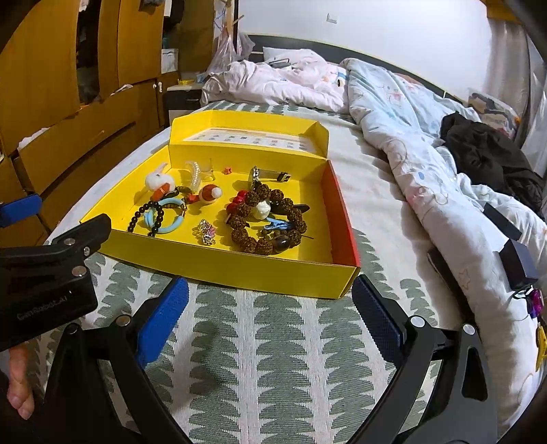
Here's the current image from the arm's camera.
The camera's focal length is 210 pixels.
For this image, determine the depth of point (343, 148). Answer in mm. Answer: ~546 mm
For this image, determine the depth of point (95, 270). Answer in mm. Answer: ~207 mm
For this image, determine the depth of point (363, 332). Answer in mm. Answer: ~186 mm
For this image, determine the depth of point (317, 235). Answer in mm. Answer: ~281 mm
For this image, determine the depth of point (249, 167). Answer in mm. Answer: ~398 mm
